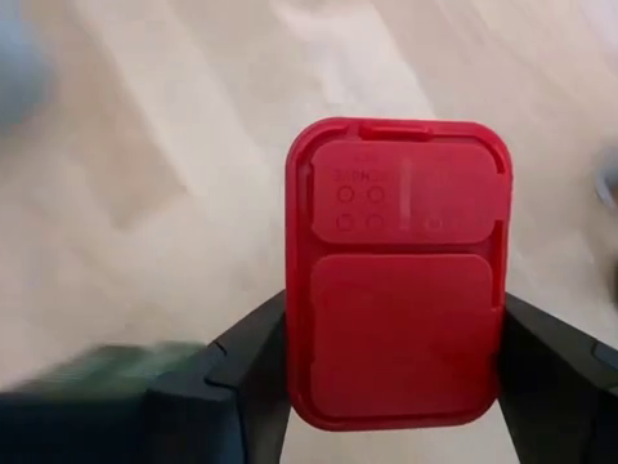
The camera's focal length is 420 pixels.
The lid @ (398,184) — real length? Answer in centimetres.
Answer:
That's around 6.3 centimetres.
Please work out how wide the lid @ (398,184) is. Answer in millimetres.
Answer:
44 millimetres wide.
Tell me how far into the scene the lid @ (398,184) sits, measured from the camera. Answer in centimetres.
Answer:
8.1 centimetres.
